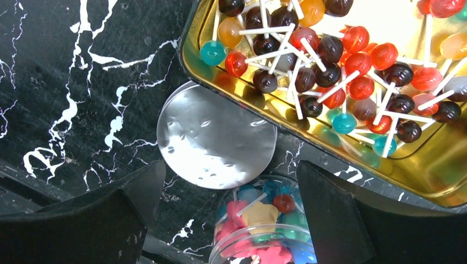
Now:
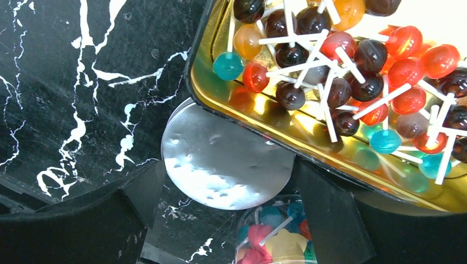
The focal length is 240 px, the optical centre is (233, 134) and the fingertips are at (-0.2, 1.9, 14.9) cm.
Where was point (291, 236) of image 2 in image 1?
[265, 207]
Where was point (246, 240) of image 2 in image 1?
[224, 216]
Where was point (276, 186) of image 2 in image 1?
[260, 165]
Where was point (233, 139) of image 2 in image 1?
[222, 122]
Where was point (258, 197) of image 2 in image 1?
[243, 176]
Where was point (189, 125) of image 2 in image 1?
[183, 109]
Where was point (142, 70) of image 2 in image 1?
[135, 55]
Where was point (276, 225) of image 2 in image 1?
[252, 199]
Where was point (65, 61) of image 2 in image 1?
[62, 44]
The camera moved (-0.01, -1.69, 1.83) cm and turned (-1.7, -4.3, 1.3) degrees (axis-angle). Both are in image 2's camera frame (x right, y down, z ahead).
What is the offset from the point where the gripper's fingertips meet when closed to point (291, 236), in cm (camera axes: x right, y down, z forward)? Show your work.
Match in image 1: (265, 207)
Lens distortion: small
Corrected for the turn = (265, 207) rotated by (1.7, 4.3, -1.3) degrees = (285, 199)
Shift in y = 199 - 236 = -37 px
Pixels from centre = 199 - 134 = 65 px
Depth = (focal length * move down - pixels from centre * move ahead) / shift = (240 * (-1.69) - 65 * 1.83) / (-37) = (-405.6 - 118.95) / (-37) = -524.55 / (-37) = 14.2 cm
Right of the camera = (x - centre x) * depth / focal length = (291 - 233) * 14.2 / 240 = 3.4 cm
Down from the camera = (y - centre y) * depth / focal length = (236 - 134) * 14.2 / 240 = 6.0 cm
Offset = (right, down, depth) - fingertips = (3.4, 6.0, 14.2) - (-0.2, 1.9, 14.9) = (3.6, 4.1, -0.7) cm
Between the fingers? no
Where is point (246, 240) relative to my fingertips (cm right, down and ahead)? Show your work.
Match in image 1: (224, 216)
Lens distortion: small
Corrected for the turn = (224, 216) rotated by (1.7, 4.3, -1.3) degrees = (244, 208)
Shift in y = 208 - 240 = -32 px
Pixels from centre = 208 - 134 = 74 px
Depth = (focal length * move down - pixels from centre * move ahead) / shift = (240 * (-1.69) - 74 * 1.83) / (-32) = (-405.6 - 135.42) / (-32) = -541.02 / (-32) = 16.9 cm
Right of the camera = (x - centre x) * depth / focal length = (246 - 233) * 16.9 / 240 = 0.9 cm
Down from the camera = (y - centre y) * depth / focal length = (240 - 134) * 16.9 / 240 = 7.5 cm
Offset = (right, down, depth) - fingertips = (0.9, 7.5, 16.9) - (-0.2, 1.9, 14.9) = (1.1, 5.6, 2.0) cm
Between the fingers? no
